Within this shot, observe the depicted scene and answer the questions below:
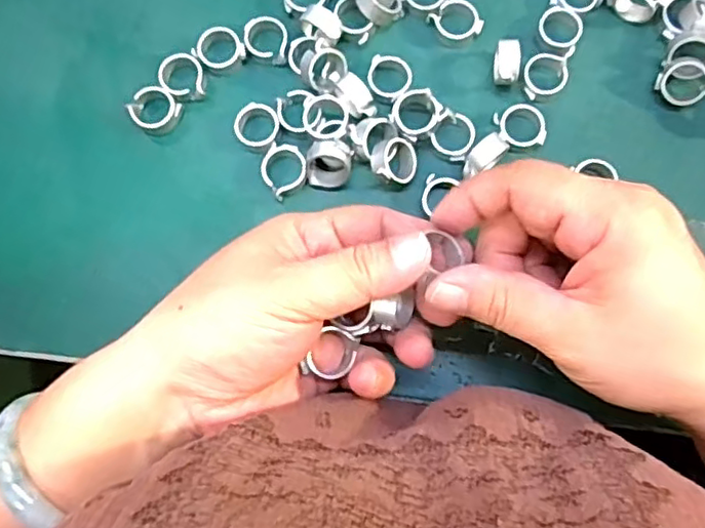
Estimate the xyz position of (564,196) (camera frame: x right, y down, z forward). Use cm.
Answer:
(6.9, -2.2, 20.3)

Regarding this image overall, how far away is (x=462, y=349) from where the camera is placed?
286mm

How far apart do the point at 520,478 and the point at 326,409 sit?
78 mm

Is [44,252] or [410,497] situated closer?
[410,497]

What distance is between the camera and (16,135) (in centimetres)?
31.4

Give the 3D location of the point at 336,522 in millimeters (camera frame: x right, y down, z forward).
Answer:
(-4, 66, 166)

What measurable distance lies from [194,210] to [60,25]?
118 mm

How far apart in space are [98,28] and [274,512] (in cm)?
25.9

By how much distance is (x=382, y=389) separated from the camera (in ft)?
0.78

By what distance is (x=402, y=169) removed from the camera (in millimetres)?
296

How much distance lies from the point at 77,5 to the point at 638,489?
325 mm

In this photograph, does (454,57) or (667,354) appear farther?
(454,57)

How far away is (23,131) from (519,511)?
0.28m

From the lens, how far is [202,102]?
12.23 inches

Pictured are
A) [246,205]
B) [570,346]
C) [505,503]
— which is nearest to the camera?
[505,503]

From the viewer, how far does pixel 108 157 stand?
1.018 feet

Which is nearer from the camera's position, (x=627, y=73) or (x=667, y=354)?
(x=667, y=354)

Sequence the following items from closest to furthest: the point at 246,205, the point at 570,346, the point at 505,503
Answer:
the point at 505,503
the point at 570,346
the point at 246,205

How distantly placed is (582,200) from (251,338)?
11.6cm

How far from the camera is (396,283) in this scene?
0.22 meters

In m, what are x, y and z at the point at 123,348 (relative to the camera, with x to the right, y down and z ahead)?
(-0.079, 0.029, 0.228)

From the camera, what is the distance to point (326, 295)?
8.53 inches

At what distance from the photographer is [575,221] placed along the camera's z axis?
20.4 cm
